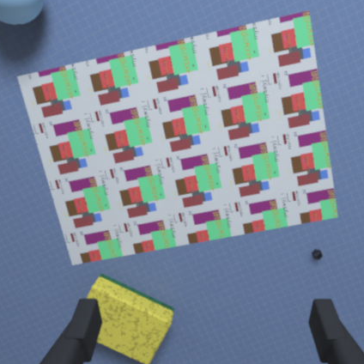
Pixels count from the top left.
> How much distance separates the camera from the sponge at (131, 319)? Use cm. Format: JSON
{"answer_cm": 37.4}
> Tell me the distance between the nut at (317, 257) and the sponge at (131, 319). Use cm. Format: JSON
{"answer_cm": 21.1}
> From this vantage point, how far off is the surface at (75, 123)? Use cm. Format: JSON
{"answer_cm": 36.3}
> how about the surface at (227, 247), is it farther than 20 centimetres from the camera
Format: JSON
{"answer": true}
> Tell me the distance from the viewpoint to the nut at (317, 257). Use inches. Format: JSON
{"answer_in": 14.5}
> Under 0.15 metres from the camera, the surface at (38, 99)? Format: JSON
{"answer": false}
